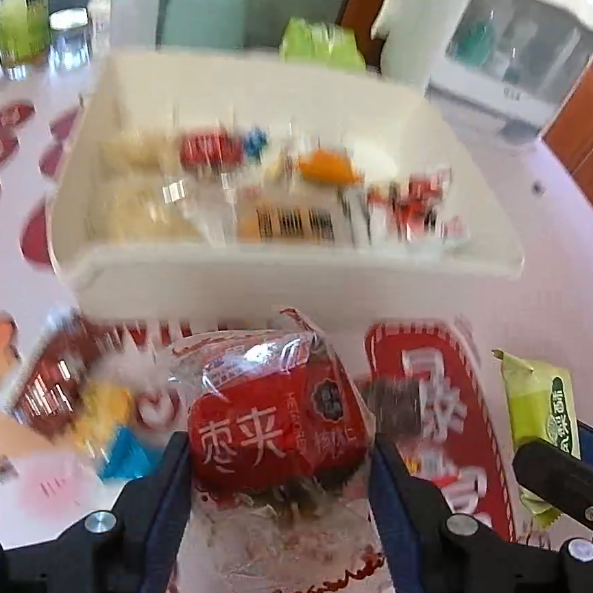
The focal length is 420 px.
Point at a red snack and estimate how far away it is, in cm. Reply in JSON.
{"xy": [279, 415], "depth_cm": 10.6}
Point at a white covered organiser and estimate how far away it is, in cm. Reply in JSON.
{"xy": [165, 93], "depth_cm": 34.0}
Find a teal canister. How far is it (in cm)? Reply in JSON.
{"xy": [207, 3], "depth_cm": 37.6}
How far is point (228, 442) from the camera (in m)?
0.105
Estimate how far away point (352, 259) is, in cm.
22.5
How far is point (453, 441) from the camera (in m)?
0.281
